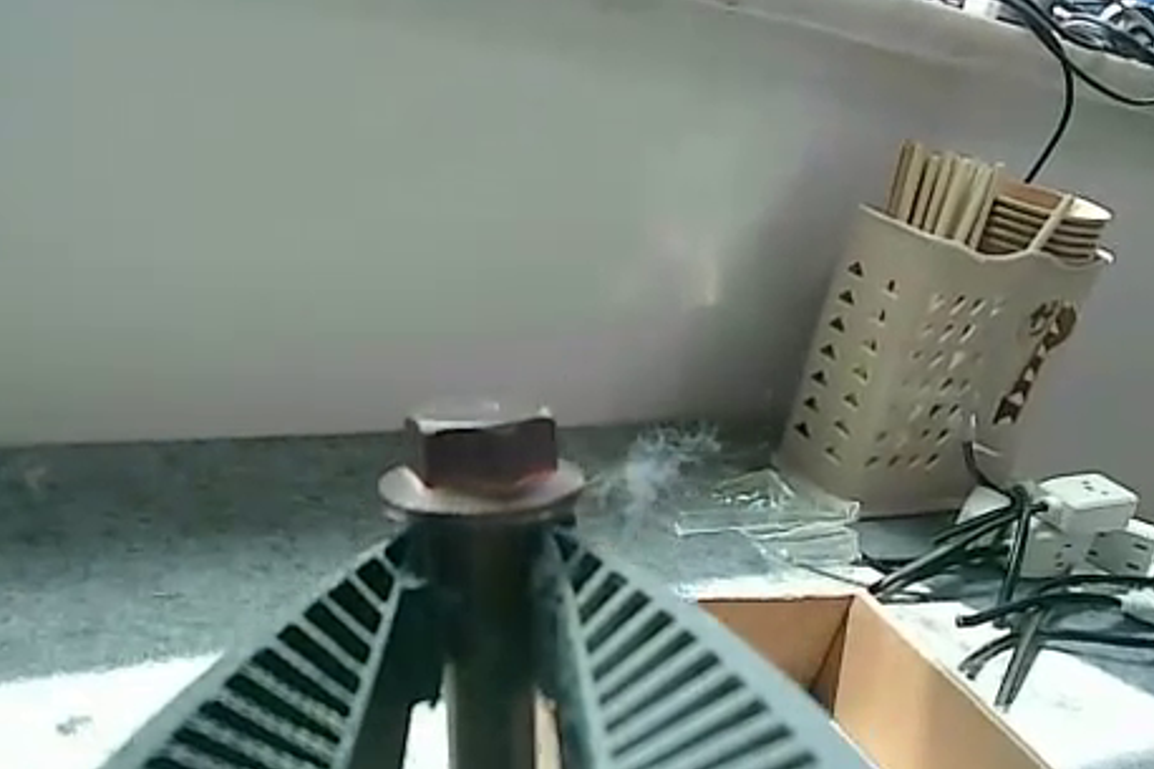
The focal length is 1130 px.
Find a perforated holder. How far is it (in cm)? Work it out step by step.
Position in the image: (938, 331)
Endpoints: (892, 512), (975, 255)
Size in the image = √((975 − 892)² + (512 − 255)²) = 270 px
True size ≈ 14.7 cm
Depth = focal length × true size ÷ size in the image = 1130 × 14.7 ÷ 270 = 61.5 cm
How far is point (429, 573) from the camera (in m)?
0.120
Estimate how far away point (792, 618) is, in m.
0.427
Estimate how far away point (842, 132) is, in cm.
65.1
